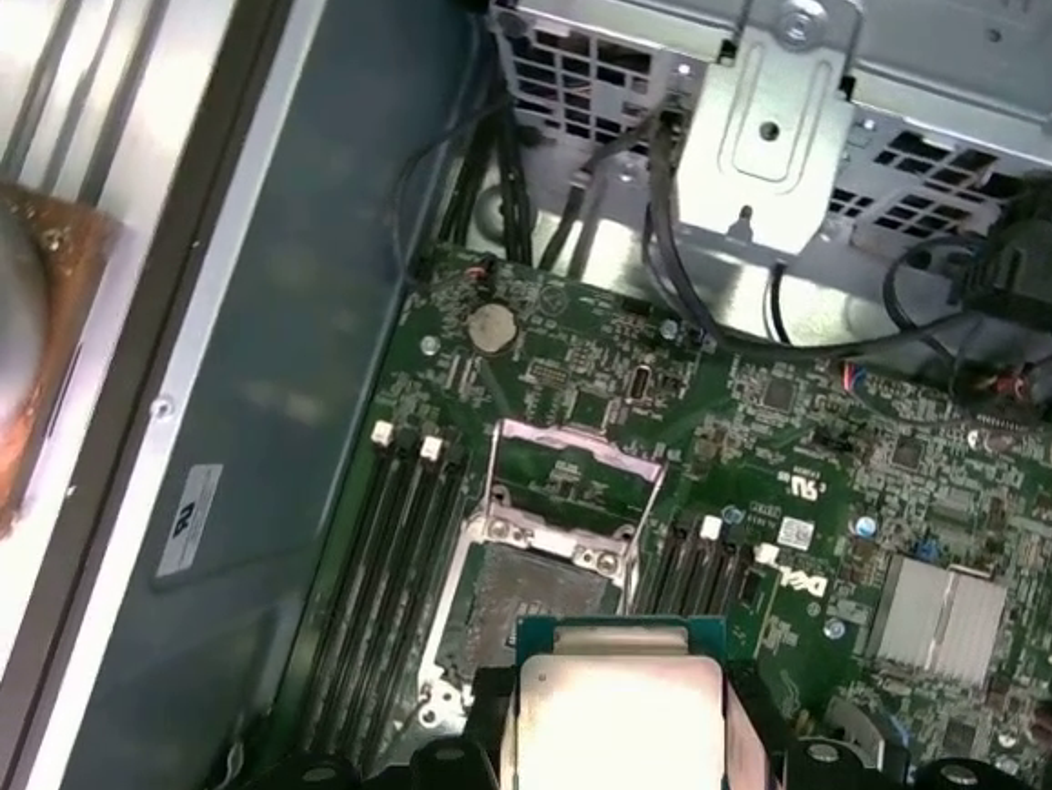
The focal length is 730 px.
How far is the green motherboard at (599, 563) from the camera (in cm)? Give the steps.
Real size ≈ 30.1 cm
Edges: (342, 486), (1043, 697)
Size in pixels = √((1043 − 342)² + (697 − 486)²) = 732 px
Depth = focal length × real size / size in pixels = 730 × 30.1 / 732 = 30.0 cm
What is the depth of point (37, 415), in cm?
31.7
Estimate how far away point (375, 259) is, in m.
0.266
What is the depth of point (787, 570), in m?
0.297
